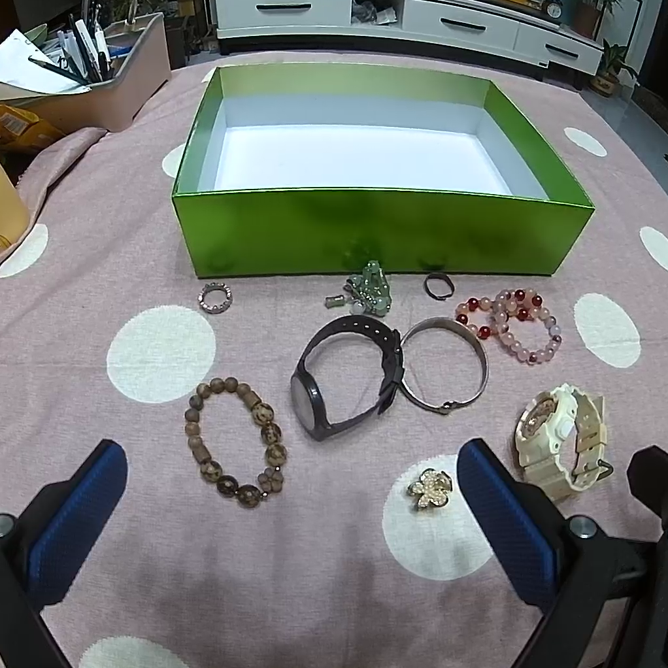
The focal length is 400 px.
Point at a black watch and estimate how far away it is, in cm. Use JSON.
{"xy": [306, 397], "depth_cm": 20.0}
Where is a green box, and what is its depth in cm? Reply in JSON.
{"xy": [310, 167], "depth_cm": 33.3}
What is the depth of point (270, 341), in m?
0.244
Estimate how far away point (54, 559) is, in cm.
6.3
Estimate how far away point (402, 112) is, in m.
0.358
